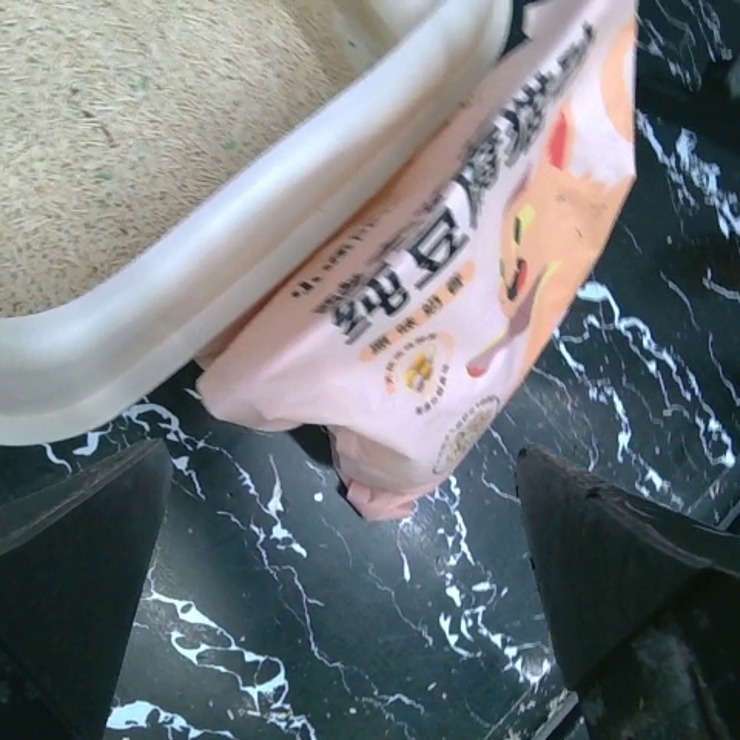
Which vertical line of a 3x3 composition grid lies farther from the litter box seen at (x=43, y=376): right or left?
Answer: right
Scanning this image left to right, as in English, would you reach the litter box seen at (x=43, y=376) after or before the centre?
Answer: before
